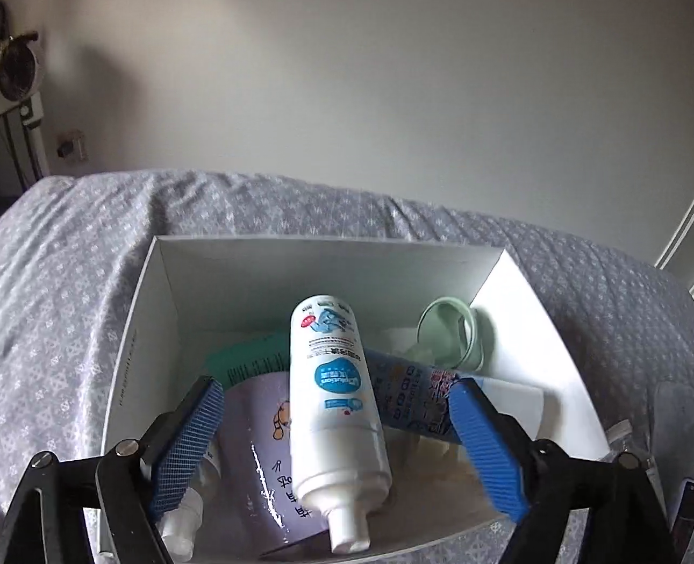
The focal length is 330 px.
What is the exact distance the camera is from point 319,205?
0.418 meters

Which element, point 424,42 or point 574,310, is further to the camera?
point 424,42

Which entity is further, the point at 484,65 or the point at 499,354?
the point at 484,65

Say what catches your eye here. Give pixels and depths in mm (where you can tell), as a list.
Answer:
- white box (143,310)
- lilac packet (261,450)
- teal packet (250,358)
- white cleaner bottle (337,407)
- green cup (450,332): 255 mm
- small white bottle (186,520)

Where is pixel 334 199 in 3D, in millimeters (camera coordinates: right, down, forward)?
(-17, -112, 436)

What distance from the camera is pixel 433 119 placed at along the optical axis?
2.929 ft

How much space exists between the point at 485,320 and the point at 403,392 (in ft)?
0.398

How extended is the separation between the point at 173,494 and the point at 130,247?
0.980 ft

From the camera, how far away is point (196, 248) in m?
0.199

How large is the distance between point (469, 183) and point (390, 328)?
93.1 cm

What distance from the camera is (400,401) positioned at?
17.4 cm

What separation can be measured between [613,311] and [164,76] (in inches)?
48.32

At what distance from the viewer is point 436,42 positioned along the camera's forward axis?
72.4cm

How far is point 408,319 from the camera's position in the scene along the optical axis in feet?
0.920

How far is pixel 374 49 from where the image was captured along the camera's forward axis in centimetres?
74.9

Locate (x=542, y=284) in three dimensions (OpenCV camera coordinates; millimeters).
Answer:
(268, 1, 391)

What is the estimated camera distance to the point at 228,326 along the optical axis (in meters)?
0.248

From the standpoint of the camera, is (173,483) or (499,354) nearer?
(173,483)
